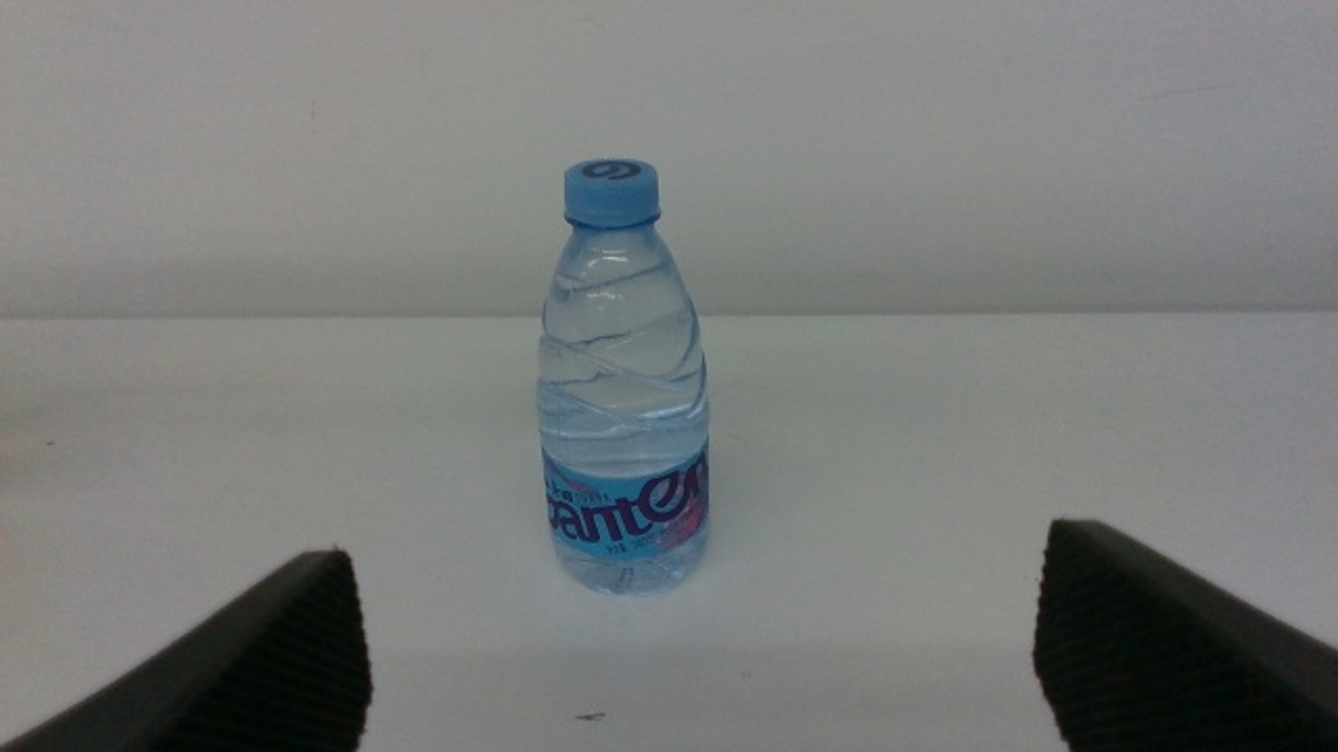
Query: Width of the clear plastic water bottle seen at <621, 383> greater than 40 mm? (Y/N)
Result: Y
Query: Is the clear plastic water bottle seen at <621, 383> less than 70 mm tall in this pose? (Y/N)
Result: N
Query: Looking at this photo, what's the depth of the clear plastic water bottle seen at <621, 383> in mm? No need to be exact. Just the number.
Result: 313
